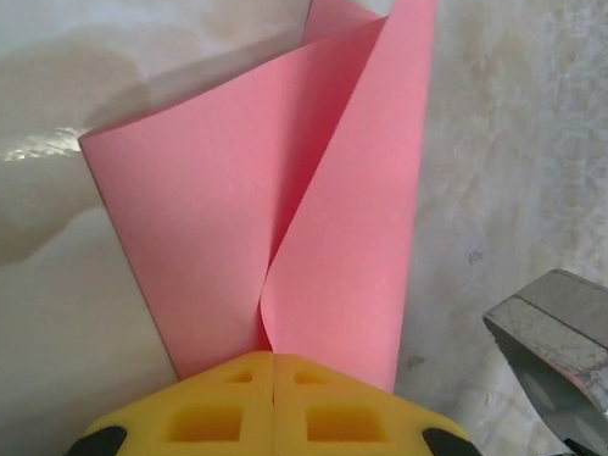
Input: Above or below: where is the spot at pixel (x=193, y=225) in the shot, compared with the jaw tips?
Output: above
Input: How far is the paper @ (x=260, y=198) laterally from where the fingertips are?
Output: 0.1 inches to the left
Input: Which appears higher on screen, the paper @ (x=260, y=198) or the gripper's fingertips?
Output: the paper @ (x=260, y=198)
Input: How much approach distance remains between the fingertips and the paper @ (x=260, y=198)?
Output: about 0.4 inches
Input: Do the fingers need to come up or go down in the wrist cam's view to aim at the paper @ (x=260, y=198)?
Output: up
